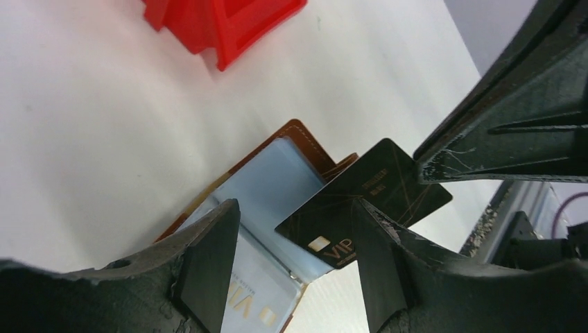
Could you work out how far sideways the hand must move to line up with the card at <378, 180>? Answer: Something like 4.2cm to the right.
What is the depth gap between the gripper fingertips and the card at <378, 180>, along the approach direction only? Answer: Still 0.8cm.
